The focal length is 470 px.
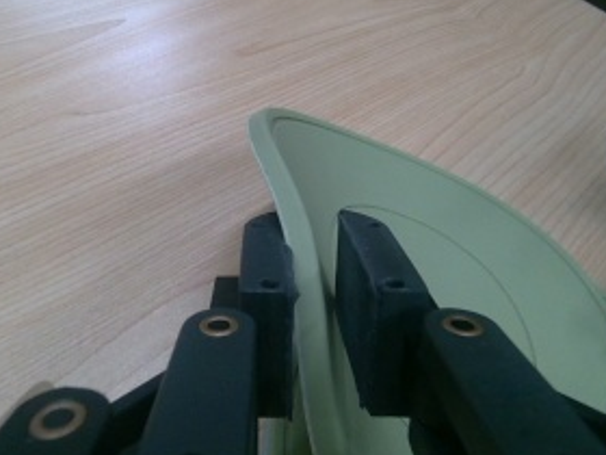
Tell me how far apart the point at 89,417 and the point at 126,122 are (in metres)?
0.17

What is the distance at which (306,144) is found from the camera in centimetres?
16.7

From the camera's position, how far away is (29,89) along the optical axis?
0.644 ft

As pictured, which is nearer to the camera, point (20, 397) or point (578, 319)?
point (20, 397)

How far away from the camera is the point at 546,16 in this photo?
0.34m

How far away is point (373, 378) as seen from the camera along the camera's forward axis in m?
0.08

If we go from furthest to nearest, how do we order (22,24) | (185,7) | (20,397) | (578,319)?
(185,7) > (22,24) > (578,319) > (20,397)

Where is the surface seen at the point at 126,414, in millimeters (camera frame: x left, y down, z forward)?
(24, 25, 61)

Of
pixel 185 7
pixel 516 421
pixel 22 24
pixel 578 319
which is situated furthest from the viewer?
pixel 185 7

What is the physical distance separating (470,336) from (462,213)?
12.7cm

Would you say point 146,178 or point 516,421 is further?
point 146,178

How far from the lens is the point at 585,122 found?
27.5 cm

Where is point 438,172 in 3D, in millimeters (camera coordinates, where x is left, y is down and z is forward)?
(-53, -22, 192)

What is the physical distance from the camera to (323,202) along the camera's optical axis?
161 millimetres

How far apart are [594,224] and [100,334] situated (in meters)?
0.22

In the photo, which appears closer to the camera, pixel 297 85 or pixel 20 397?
pixel 20 397

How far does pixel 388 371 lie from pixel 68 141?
165 mm

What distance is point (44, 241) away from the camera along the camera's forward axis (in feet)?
0.52

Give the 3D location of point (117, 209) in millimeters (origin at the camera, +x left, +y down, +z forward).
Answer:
(70, -7, 173)

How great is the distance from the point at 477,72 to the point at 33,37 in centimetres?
24.0

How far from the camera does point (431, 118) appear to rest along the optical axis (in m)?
0.25

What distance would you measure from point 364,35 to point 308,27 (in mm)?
34

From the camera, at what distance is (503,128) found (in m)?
0.26
